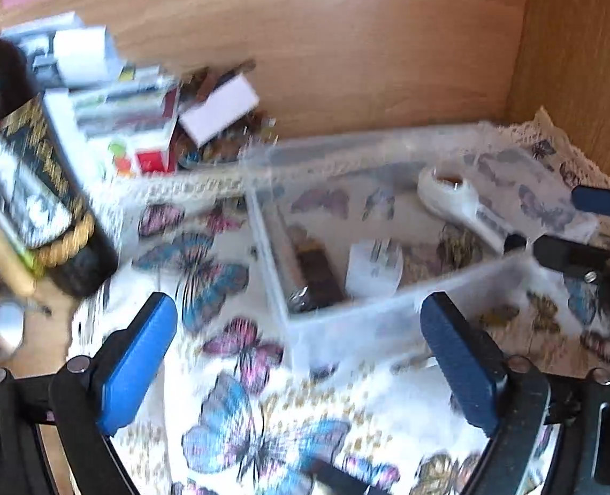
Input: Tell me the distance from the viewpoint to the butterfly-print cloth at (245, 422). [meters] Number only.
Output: 0.172
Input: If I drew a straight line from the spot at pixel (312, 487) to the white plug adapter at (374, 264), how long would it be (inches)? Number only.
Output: 5.8
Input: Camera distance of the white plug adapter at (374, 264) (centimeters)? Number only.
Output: 21.6
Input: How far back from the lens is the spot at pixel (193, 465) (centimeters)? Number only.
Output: 15.0
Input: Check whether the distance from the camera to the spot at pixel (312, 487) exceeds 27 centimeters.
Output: No.
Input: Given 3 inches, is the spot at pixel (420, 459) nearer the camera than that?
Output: No.
